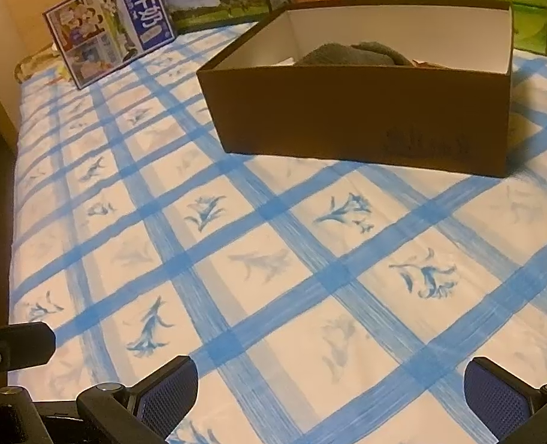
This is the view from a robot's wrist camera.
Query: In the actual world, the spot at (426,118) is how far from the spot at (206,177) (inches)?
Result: Just about 10.6 inches.
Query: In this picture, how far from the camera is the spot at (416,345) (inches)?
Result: It's about 12.1 inches away.
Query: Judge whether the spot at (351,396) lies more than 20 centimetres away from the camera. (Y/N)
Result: Y
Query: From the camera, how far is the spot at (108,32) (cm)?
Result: Depth: 96.3 centimetres.
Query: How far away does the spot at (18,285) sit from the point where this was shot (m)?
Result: 0.497 metres.
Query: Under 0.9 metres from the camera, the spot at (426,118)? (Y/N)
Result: Y
